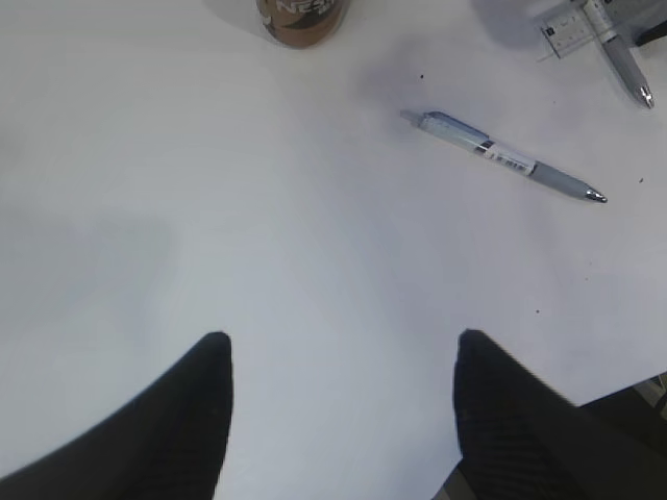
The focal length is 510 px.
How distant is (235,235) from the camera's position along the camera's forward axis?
1.165ft

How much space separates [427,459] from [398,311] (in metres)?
0.10

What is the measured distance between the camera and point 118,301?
353mm

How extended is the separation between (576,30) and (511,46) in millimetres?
47

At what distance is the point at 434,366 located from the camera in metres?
0.35

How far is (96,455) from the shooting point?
0.07m

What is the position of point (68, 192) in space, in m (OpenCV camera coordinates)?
(-0.184, -0.028, 0.356)

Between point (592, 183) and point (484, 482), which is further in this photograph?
point (592, 183)

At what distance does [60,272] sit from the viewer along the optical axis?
354mm

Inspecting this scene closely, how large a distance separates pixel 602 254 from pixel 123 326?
332 mm

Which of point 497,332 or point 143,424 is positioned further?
point 497,332

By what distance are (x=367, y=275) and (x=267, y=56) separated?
169 mm

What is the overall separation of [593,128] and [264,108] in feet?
0.75

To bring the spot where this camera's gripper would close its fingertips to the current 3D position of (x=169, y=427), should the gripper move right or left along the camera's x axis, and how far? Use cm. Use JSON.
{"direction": "left", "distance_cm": 2.8}

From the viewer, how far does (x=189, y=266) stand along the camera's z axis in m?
0.35

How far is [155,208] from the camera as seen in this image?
14.01 inches

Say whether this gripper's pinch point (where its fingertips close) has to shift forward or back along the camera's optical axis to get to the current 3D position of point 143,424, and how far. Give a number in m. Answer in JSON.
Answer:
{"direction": "back", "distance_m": 0.041}

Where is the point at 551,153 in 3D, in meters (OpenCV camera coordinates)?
(0.151, -0.055, 0.357)

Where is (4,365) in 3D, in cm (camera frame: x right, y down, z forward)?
(-22.4, 8.9, 35.1)

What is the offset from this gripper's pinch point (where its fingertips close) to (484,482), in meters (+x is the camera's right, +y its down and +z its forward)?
(0.027, 0.017, -0.019)

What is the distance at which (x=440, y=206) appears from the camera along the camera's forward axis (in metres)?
0.36

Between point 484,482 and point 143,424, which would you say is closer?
point 143,424

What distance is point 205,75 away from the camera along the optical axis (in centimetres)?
36.1

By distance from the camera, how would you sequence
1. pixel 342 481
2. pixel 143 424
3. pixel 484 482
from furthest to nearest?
pixel 342 481 → pixel 484 482 → pixel 143 424

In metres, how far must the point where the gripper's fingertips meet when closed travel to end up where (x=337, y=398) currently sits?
0.24

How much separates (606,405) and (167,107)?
37.3 cm

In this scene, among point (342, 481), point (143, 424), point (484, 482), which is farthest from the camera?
point (342, 481)
